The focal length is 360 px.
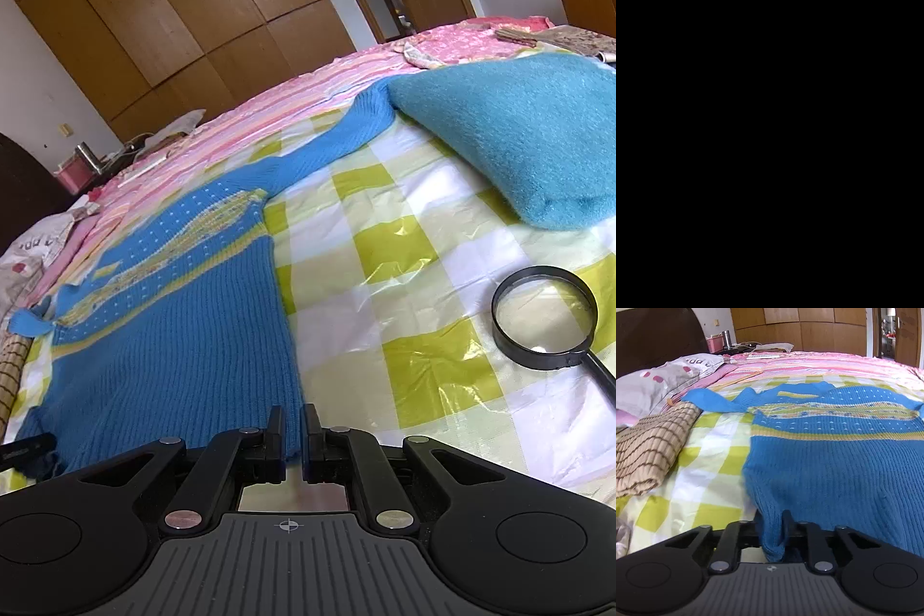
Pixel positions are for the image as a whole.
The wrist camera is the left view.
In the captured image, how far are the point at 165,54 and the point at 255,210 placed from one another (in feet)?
7.357

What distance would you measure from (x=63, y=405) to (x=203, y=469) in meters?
0.341

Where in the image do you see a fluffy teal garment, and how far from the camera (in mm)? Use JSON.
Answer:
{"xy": [546, 132], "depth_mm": 181}

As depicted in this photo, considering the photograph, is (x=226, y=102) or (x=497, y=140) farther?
(x=226, y=102)

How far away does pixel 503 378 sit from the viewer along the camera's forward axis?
163mm

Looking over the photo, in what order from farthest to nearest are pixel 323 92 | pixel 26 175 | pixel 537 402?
pixel 26 175 → pixel 323 92 → pixel 537 402

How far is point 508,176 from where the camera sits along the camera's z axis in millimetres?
193

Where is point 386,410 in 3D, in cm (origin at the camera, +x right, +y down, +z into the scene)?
(4.2, 5.3, 18.2)

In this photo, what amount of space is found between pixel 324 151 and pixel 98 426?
37.0 cm

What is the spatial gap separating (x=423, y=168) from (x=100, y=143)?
2427mm

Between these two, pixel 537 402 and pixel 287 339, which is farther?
pixel 287 339

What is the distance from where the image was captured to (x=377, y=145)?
391 mm

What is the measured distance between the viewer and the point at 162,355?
286mm

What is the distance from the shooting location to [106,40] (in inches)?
63.07

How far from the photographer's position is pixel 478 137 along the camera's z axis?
8.58 inches

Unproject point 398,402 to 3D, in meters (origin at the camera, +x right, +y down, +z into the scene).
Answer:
(0.048, 0.049, 0.182)

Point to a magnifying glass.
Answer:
(546, 316)

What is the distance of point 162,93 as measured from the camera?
6.419ft

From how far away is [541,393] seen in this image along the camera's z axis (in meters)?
0.147
